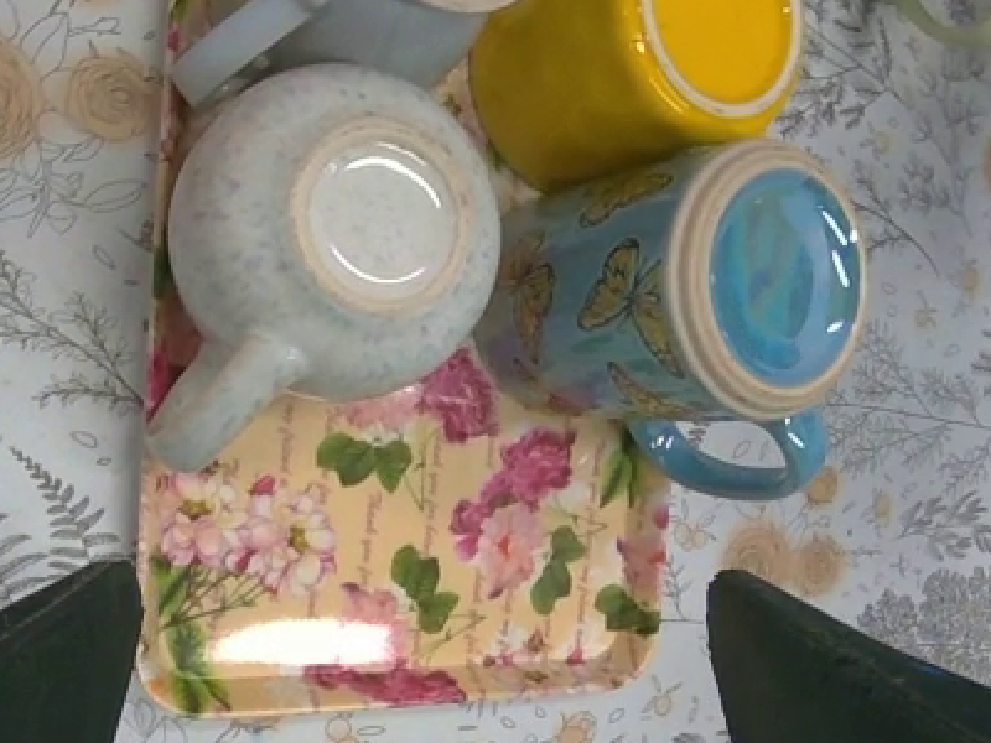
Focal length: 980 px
Prompt: Suppose the image were accidentally flipped horizontally. Would the yellow mug seen at column 655, row 43 then show up to the right or left of the speckled white mug seen at column 335, row 206?
Response: Left.

Prompt: The arm nudges the yellow mug seen at column 655, row 43 directly toward the speckled white mug seen at column 335, row 206. In which image direction does the yellow mug seen at column 655, row 43 move, left or right?
Response: Left.

Prompt: Calling sorted(objects, key=lambda o: o.y) on pixel coordinates with y pointing down, which is last, the speckled white mug seen at column 335, row 206 or the yellow mug seen at column 655, row 43?
Response: The speckled white mug.

